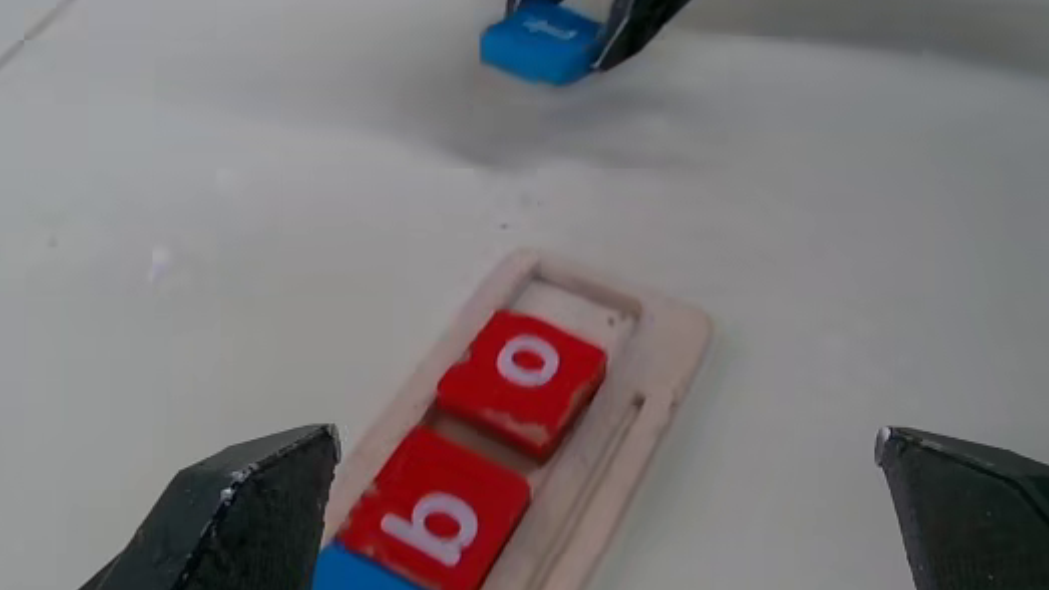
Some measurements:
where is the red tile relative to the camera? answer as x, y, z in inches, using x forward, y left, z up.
(7.3, 0.1, 0.2)
